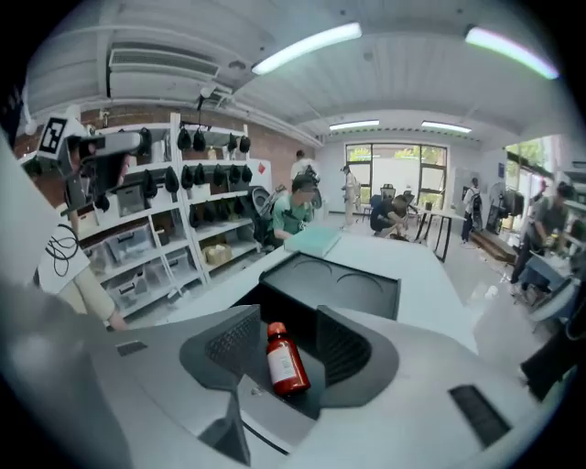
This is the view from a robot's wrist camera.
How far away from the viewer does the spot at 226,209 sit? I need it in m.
about 1.74 metres
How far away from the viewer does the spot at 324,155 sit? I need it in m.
about 4.45 metres
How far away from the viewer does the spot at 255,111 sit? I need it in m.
about 1.90 metres
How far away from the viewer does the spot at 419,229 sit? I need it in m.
about 1.82 metres
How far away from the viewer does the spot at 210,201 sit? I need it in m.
about 1.53 metres
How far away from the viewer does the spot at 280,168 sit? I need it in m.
about 3.32 metres
